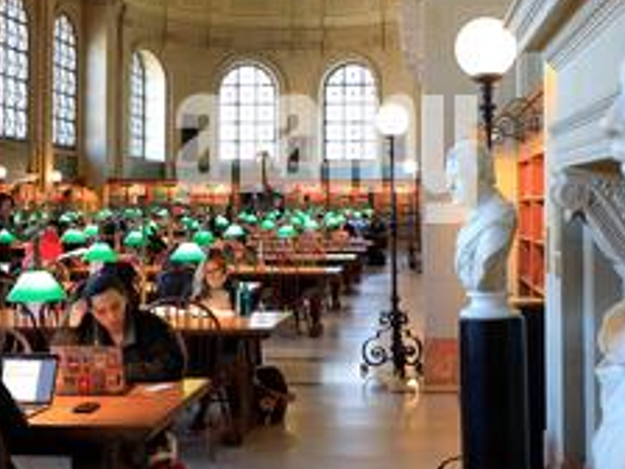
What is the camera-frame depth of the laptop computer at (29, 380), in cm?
417.2
